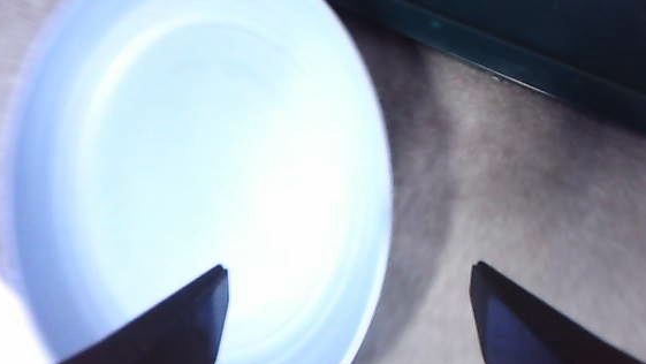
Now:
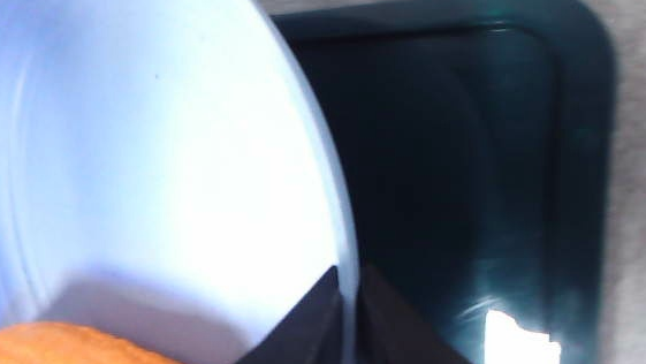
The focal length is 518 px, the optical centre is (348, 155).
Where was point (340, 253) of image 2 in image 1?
moved
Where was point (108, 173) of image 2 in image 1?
out of view
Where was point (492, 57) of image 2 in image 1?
out of view
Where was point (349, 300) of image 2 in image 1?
on the gripper
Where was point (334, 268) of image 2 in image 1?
on the gripper
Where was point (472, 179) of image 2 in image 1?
out of view
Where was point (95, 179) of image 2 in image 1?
out of view
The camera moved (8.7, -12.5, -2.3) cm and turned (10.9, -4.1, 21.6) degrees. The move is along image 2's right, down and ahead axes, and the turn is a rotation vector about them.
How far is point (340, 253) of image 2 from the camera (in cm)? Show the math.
In image 1: it moved, so can't triangulate
Depth by eye ≈ 10.0 cm
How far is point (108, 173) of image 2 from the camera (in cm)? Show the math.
In image 1: out of view, so can't triangulate
Depth by eye ≈ 18.2 cm
